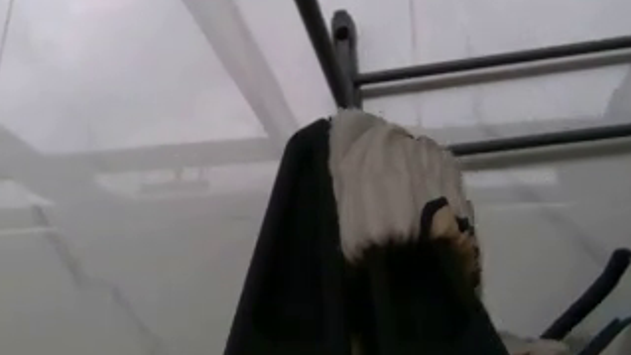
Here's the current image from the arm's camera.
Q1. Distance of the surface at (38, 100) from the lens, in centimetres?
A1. Maybe 124.2 centimetres.

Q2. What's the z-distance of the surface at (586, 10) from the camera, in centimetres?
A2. 113.8 centimetres or so.

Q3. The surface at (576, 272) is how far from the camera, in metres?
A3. Looks like 1.004 metres.

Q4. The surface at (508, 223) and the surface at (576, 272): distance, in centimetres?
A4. That's roughly 12.0 centimetres.

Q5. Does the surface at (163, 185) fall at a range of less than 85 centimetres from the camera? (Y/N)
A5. N

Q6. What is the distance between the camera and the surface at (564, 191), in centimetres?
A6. About 104.7 centimetres from the camera.

